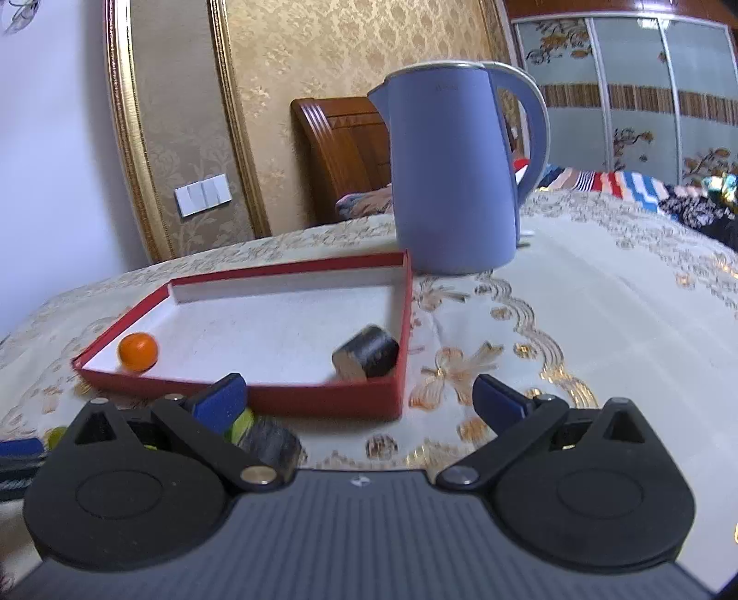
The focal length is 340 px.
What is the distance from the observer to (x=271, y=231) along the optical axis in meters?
1.184

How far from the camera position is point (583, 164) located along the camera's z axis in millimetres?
2659

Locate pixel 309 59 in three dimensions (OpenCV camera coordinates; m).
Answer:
(-0.204, -0.942, 1.139)

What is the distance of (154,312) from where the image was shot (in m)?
0.382

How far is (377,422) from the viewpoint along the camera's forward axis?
0.657 feet

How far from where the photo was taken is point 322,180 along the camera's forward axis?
1208 mm

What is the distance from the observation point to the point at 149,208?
2.729 feet

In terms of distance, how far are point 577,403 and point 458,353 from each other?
97mm

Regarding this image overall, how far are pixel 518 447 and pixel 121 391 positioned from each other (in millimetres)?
320

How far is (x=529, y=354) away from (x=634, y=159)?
3.413 m

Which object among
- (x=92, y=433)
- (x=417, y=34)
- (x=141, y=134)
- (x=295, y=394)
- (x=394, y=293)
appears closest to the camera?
(x=92, y=433)

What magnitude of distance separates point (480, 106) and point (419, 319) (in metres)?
0.231

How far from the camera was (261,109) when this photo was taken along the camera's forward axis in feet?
3.488

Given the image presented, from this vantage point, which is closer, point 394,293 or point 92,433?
point 92,433

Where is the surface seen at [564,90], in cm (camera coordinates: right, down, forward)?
(196.3, -195.5, 243.8)

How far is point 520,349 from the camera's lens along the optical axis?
0.231 metres

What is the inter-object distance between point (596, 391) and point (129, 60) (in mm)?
1217

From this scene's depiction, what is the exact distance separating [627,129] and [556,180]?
1.686 metres

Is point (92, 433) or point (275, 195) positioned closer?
point (92, 433)

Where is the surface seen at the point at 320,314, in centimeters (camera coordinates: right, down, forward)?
(-3.8, 1.9, 33.0)

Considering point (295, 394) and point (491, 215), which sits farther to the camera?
point (491, 215)

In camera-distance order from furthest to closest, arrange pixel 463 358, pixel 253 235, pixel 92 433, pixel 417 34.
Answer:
pixel 417 34, pixel 253 235, pixel 463 358, pixel 92 433

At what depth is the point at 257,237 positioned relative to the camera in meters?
1.116
